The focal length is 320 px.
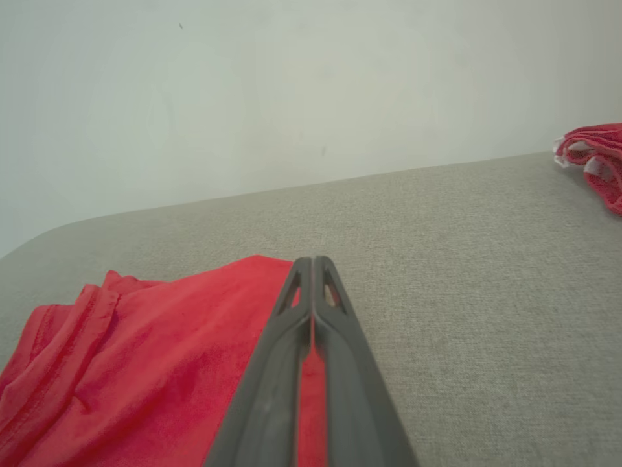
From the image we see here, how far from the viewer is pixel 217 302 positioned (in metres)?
0.194

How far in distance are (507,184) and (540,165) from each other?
0.216ft

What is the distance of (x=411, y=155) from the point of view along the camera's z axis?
564 millimetres

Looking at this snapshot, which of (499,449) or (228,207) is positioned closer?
(499,449)

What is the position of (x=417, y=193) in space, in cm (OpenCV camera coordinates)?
(11.5, -4.3, 34.5)

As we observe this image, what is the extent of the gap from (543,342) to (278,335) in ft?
0.556

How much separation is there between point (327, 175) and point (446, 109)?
22.7 centimetres

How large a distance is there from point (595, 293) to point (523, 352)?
0.068 meters

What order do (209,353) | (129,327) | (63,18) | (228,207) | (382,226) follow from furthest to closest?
(63,18)
(228,207)
(382,226)
(129,327)
(209,353)

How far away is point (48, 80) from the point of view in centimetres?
63.5

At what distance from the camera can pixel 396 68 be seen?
0.507m

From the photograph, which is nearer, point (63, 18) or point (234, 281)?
point (234, 281)

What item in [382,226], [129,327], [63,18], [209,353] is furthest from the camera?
[63,18]

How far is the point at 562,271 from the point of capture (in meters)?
0.204

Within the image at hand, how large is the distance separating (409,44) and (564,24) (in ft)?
0.693

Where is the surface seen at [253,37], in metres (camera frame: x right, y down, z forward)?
(-0.091, -0.309, 0.530)

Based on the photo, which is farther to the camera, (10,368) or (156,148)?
(156,148)

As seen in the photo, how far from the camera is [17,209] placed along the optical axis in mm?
821

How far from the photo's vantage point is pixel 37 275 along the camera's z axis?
15.45 inches

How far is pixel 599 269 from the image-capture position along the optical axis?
0.650 feet

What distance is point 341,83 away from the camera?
21.06 inches

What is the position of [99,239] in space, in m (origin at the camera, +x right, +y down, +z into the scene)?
(-0.291, 0.008, 0.447)

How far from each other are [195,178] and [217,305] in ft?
1.762
